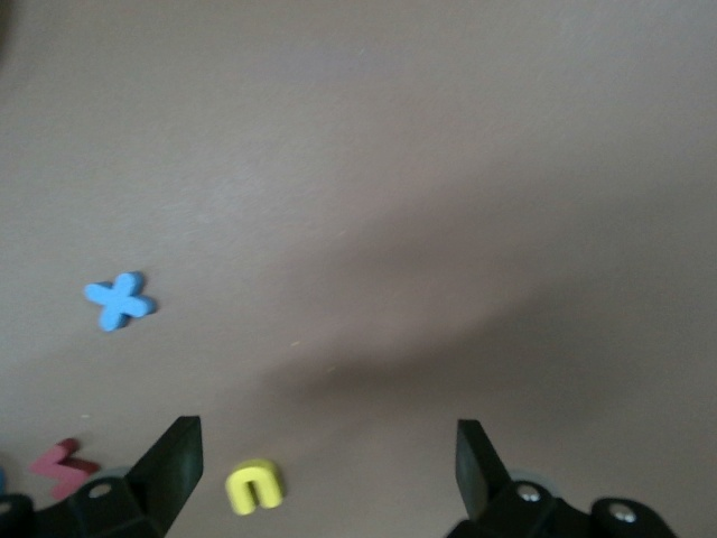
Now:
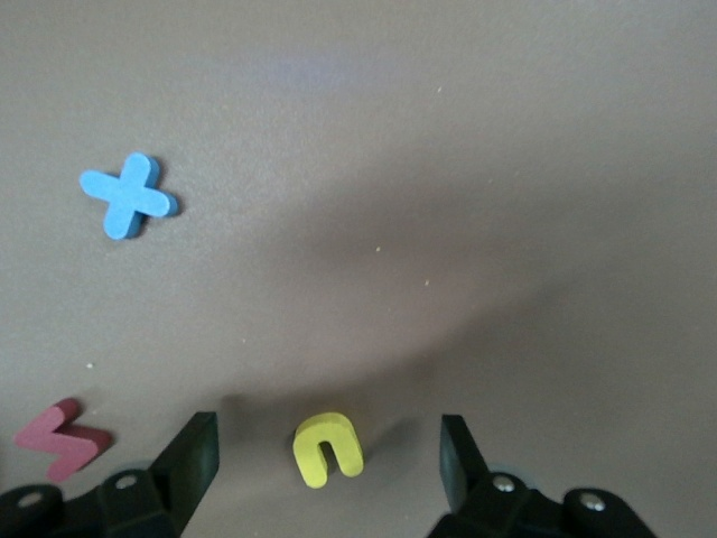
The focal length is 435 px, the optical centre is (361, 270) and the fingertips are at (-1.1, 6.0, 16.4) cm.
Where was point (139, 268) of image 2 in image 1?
[124, 349]
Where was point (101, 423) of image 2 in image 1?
[92, 457]
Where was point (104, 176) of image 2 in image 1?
[102, 288]
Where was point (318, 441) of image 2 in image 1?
[247, 480]
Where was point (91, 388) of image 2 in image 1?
[85, 431]
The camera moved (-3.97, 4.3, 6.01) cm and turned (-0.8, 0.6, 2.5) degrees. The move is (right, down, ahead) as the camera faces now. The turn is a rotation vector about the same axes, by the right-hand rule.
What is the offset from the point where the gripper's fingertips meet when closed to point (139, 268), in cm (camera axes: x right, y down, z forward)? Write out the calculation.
In image 1: (124, 349)
Lens distortion: small
With the camera's turn undone = (124, 349) rotated by (0.8, -0.6, -2.5) degrees = (122, 354)
Parallax in y = 354 - 268 = 86 px
Pixels from centre = 354 - 270 = 84 px
Depth = (focal length × move down - pixels from centre × move ahead) / parallax = (435 × 4.3 - 84 × 6.01) / 86 = (1870.5 - 504.84) / 86 = 1365.66 / 86 = 15.9 cm
Right of the camera = (x - centre x) × depth / focal length = (139 - 361) × 15.9 / 435 = -8.1 cm
Down from the camera = (y - centre y) × depth / focal length = (268 - 270) × 15.9 / 435 = -0.1 cm
From the fingertips = (right, down, depth) - fingertips = (-8.1, -0.1, 15.9) - (-1.1, 6.0, 16.4) = (-7.0, -6.1, -0.5) cm
Is that point where the fingertips would close? no
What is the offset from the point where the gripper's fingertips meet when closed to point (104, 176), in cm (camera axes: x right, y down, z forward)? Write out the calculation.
In image 1: (102, 288)
Lens distortion: small
With the camera's turn undone = (102, 288) rotated by (0.8, -0.6, -2.5) degrees = (97, 293)
Parallax in y = 293 - 176 = 117 px
Pixels from centre = 293 - 270 = 23 px
Depth = (focal length × move down - pixels from centre × move ahead) / parallax = (435 × 4.3 - 23 × 6.01) / 117 = (1870.5 - 138.23) / 117 = 1732.27 / 117 = 14.8 cm
Right of the camera = (x - centre x) × depth / focal length = (104 - 361) × 14.8 / 435 = -8.7 cm
Down from the camera = (y - centre y) × depth / focal length = (176 - 270) × 14.8 / 435 = -3.2 cm
From the fingertips = (right, down, depth) - fingertips = (-8.7, -3.2, 14.8) - (-1.1, 6.0, 16.4) = (-7.6, -9.2, -1.6) cm
Is that point where the fingertips would close? no
